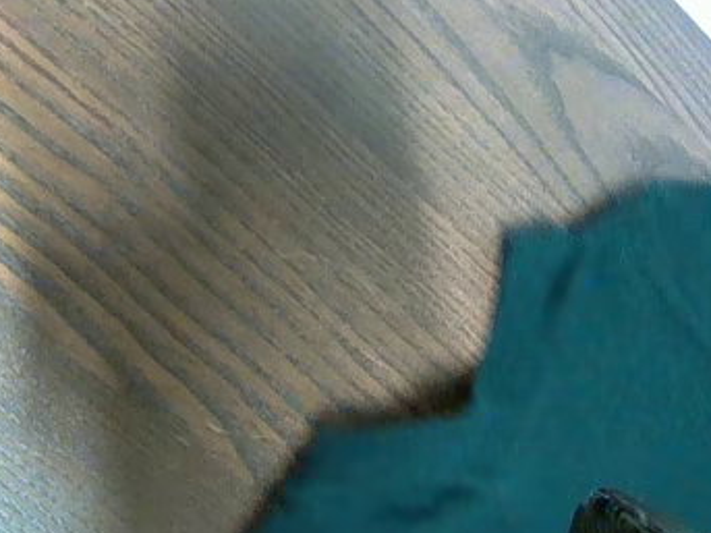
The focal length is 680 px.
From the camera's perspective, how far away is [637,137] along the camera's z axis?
373mm

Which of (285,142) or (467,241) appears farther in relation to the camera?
(467,241)

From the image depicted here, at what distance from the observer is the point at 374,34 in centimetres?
30.3

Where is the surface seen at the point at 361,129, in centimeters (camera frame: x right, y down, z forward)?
(0.1, -5.8, 29.1)

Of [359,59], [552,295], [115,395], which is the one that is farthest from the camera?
[552,295]

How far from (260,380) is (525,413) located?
127 mm

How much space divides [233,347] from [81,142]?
0.304ft

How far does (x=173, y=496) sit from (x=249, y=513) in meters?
0.030

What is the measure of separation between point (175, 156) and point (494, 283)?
5.97 inches

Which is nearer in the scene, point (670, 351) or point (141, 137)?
point (141, 137)

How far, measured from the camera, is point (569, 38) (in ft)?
1.184

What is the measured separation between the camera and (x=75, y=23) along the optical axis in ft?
0.782

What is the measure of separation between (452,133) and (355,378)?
0.121 m

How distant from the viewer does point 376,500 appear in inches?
10.44

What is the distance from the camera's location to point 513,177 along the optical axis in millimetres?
327

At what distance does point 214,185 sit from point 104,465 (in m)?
0.110

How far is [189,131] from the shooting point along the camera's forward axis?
0.831 ft

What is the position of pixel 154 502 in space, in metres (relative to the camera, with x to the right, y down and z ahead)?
(-0.070, 0.082, 0.223)

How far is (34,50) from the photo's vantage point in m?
0.229

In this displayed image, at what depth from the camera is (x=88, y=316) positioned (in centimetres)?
22.3

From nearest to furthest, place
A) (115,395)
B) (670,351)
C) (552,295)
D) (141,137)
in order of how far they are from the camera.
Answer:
1. (115,395)
2. (141,137)
3. (552,295)
4. (670,351)

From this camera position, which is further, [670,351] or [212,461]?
[670,351]

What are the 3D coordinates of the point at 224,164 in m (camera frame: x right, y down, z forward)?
(-0.051, -0.039, 0.258)
